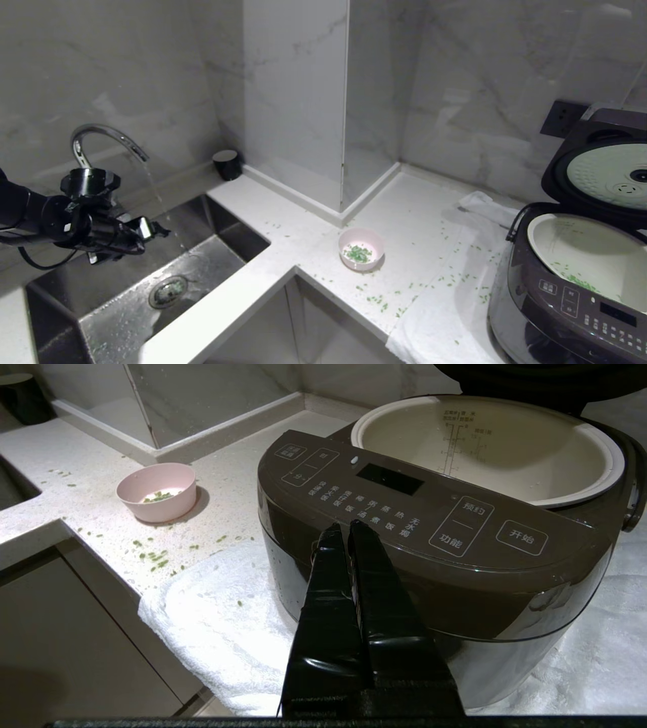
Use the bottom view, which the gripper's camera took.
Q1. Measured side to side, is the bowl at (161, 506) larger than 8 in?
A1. No

